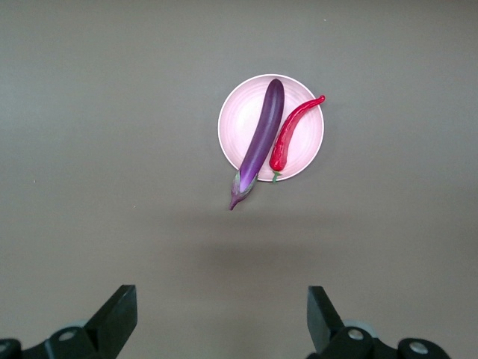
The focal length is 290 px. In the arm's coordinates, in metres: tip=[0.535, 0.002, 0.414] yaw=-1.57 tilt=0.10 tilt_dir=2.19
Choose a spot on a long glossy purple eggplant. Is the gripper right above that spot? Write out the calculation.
Long glossy purple eggplant: pixel (244, 181)
Going straight down, the gripper lands at: (252, 186)
Error right in the image ≈ -0.013 m
Error up in the image ≈ 0.011 m
Image right, in the arm's axes = (cos(yaw), sin(yaw)) = (cos(-1.57), sin(-1.57)) = (0.001, -1.000)
Image up, in the arm's axes = (-sin(yaw), cos(yaw)) = (1.000, 0.001)
Move = error right · image right + error up · image up = -0.013 · (0.001, -1.000) + 0.011 · (1.000, 0.001) = (0.011, 0.013) m
New position = tip + move = (0.535, 0.002) + (0.011, 0.013) = (0.546, 0.015) m
Length of the move = √(0.011² + 0.013²) = 0.017 m
Lined up (within 0.02 m)? 0.017 < 0.02, so yes
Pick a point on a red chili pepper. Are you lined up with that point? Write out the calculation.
Red chili pepper: pixel (278, 161)
Going straight down, the gripper lands at: (252, 186)
Error right in the image ≈ 0.049 m
Error up in the image ≈ 0.046 m
Image right, in the arm's axes = (cos(yaw), sin(yaw)) = (cos(-1.57), sin(-1.57)) = (0.001, -1.000)
Image up, in the arm's axes = (-sin(yaw), cos(yaw)) = (1.000, 0.001)
Move = error right · image right + error up · image up = 0.049 · (0.001, -1.000) + 0.046 · (1.000, 0.001) = (0.046, -0.049) m
New position = tip + move = (0.535, 0.002) + (0.046, -0.049) = (0.581, -0.047) m
Length of the move = √(0.046² + (-0.049)²) = 0.067 m
Lined up (within 0.02 m)? 0.067 ≥ 0.02, so no
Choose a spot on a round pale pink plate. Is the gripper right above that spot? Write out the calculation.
Round pale pink plate: pixel (241, 108)
Going straight down, the gripper lands at: (252, 186)
Error right in the image ≈ -0.019 m
Error up in the image ≈ 0.145 m
Image right, in the arm's axes = (cos(yaw), sin(yaw)) = (cos(-1.57), sin(-1.57)) = (0.001, -1.000)
Image up, in the arm's axes = (-sin(yaw), cos(yaw)) = (1.000, 0.001)
Move = error right · image right + error up · image up = -0.019 · (0.001, -1.000) + 0.145 · (1.000, 0.001) = (0.145, 0.019) m
New position = tip + move = (0.535, 0.002) + (0.145, 0.019) = (0.680, 0.021) m
Length of the move = √(0.145² + 0.019²) = 0.146 m
Lined up (within 0.02 m)? 0.146 ≥ 0.02, so no
